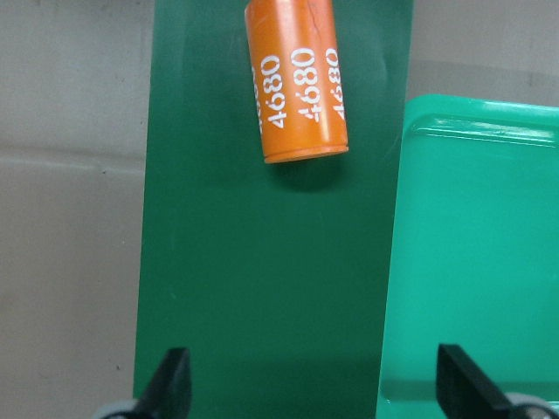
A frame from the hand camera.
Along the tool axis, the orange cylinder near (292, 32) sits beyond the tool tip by 4.8 cm.
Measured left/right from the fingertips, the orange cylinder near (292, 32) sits 0.7 cm to the left.
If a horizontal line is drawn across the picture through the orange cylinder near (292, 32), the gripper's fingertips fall below it.
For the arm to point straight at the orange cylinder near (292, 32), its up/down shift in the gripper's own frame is 14.1 cm up.
